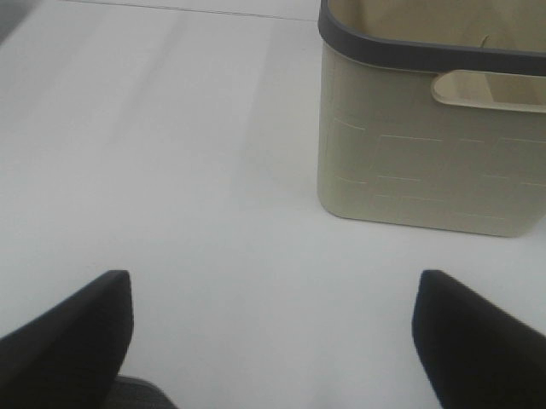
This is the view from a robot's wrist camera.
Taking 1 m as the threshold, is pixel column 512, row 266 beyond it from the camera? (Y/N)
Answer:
N
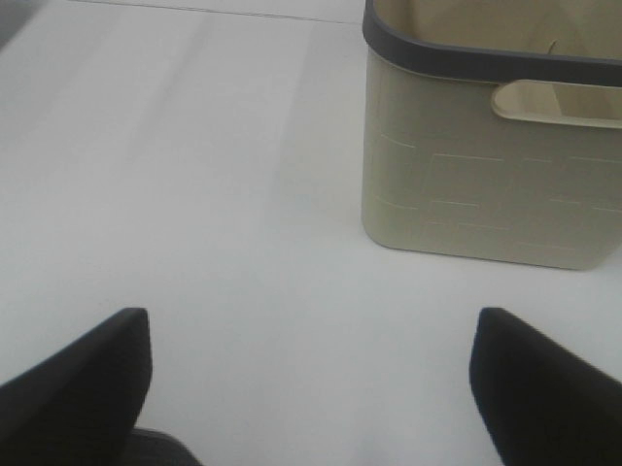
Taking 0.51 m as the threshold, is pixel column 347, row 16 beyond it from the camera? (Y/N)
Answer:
Y
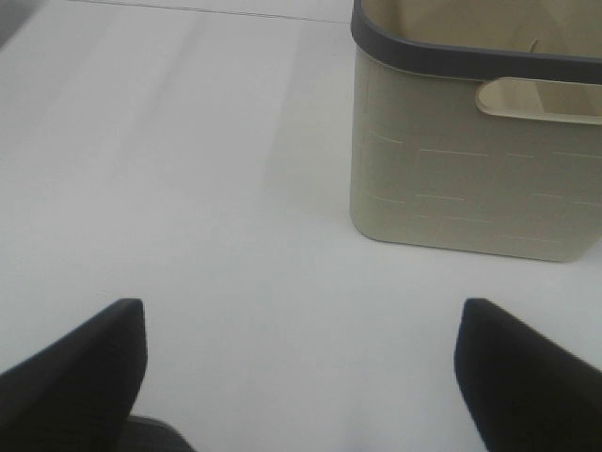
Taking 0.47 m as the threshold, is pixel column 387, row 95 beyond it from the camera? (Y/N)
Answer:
N
